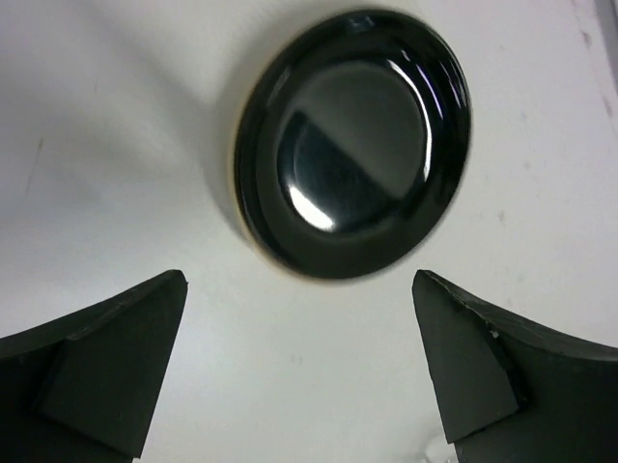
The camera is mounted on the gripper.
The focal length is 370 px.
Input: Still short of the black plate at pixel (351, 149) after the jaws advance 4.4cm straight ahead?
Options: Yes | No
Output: Yes
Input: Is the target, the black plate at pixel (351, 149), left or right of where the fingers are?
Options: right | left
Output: right
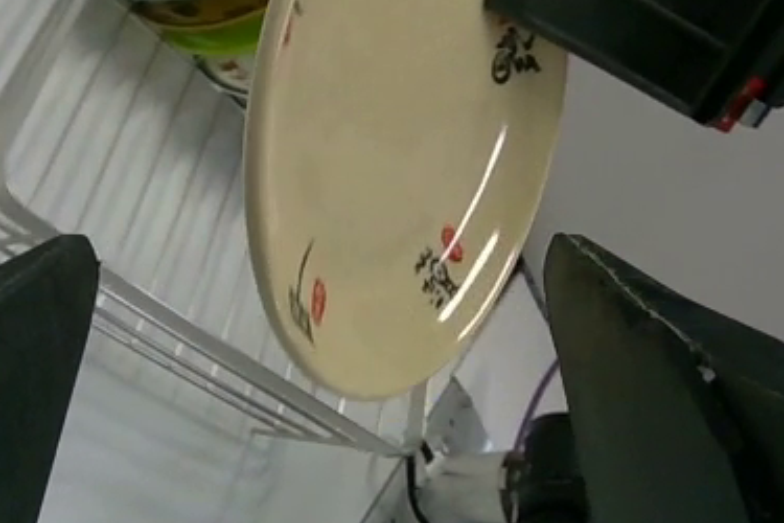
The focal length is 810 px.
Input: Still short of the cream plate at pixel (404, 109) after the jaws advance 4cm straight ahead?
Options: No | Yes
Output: Yes
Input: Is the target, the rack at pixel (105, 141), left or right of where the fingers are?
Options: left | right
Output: left
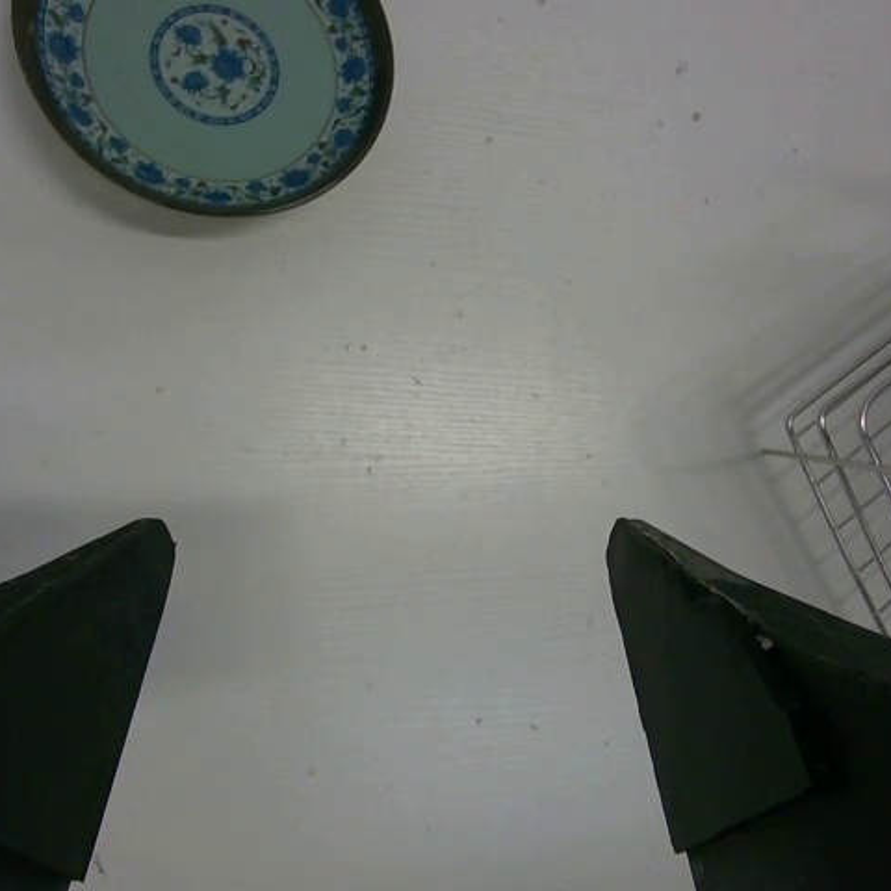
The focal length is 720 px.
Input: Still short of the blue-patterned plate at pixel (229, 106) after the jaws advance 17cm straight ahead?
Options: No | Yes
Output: Yes
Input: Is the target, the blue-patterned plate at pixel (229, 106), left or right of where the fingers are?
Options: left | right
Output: left
